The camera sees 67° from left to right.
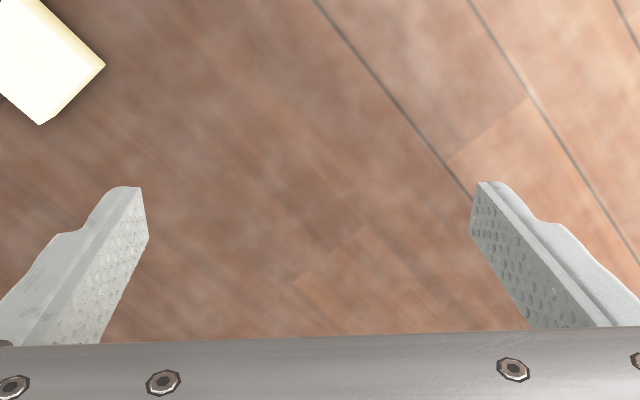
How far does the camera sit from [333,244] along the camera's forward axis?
59.7cm

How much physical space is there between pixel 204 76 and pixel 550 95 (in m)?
0.383

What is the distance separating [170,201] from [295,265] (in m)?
0.170

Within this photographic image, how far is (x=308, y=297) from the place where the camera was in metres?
0.626

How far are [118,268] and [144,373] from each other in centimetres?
7.1

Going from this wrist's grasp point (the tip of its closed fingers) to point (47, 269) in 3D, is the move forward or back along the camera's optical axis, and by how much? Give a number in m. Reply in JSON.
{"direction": "back", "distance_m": 0.050}

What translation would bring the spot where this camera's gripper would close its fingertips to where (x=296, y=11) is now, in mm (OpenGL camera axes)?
(-21, 193, -320)

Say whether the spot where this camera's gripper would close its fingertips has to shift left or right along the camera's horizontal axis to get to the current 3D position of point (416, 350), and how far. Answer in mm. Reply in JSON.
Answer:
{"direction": "right", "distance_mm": 18}

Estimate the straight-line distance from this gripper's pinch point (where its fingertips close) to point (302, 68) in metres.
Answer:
0.372

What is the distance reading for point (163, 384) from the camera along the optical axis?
0.220ft

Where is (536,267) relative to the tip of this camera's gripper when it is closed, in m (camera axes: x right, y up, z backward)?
(0.058, -0.014, 0.041)

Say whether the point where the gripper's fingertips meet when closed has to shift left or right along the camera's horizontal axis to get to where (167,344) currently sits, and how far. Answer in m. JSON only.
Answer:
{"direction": "left", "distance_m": 0.021}

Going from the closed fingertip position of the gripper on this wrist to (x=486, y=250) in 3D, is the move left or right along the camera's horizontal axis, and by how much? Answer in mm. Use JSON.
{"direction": "right", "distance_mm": 56}

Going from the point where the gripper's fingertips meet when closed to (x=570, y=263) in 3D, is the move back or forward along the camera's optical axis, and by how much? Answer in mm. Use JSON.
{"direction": "back", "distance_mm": 46}

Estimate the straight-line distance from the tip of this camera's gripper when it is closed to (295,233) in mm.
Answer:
425

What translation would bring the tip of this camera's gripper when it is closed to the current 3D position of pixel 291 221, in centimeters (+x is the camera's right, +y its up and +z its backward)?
(-3.1, -2.2, -41.5)

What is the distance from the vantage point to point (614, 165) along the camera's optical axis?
0.587m

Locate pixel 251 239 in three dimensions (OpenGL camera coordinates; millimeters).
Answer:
(-83, -48, -584)

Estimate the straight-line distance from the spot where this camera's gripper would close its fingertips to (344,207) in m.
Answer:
0.415

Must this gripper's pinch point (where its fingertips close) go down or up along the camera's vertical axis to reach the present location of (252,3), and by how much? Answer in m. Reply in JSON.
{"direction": "up", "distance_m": 0.198}
